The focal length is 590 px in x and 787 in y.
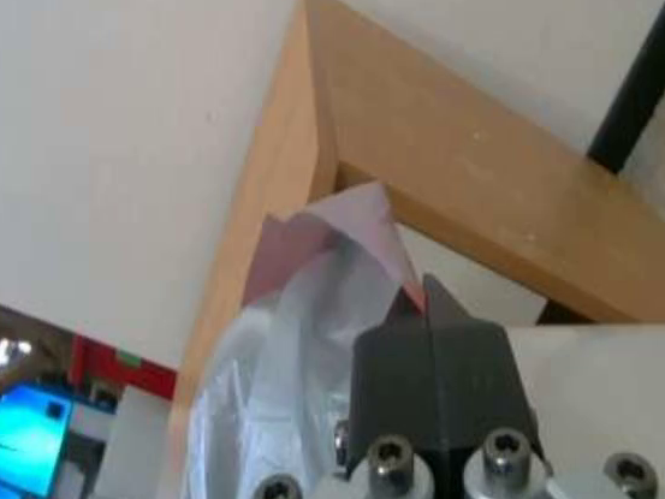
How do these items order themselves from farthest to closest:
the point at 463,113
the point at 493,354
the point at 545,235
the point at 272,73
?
the point at 272,73 > the point at 463,113 > the point at 545,235 > the point at 493,354

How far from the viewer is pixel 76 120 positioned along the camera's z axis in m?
0.672

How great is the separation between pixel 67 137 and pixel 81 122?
2.1 centimetres

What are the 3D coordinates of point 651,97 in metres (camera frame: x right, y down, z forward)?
(0.399, -0.143, 0.703)

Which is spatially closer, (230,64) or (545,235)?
(545,235)

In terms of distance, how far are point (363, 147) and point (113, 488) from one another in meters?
1.003

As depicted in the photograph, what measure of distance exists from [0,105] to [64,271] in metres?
0.162

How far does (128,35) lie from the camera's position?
644 millimetres

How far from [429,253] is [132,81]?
0.435 metres

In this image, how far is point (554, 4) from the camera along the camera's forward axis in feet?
2.219

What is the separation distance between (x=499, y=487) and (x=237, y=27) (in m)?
0.614

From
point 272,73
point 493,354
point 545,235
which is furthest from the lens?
point 272,73

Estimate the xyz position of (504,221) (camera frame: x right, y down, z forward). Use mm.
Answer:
(116, -14, 387)

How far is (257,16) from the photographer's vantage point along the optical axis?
0.648 meters

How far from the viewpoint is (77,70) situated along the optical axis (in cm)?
65.2

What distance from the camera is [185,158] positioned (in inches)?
27.56

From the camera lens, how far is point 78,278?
2.445 ft

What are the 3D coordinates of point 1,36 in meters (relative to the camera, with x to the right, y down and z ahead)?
(-0.341, -0.166, 0.633)

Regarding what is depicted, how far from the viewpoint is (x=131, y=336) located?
78.5 centimetres

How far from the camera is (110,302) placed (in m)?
0.763

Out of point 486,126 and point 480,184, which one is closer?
point 480,184

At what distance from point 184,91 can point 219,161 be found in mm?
72
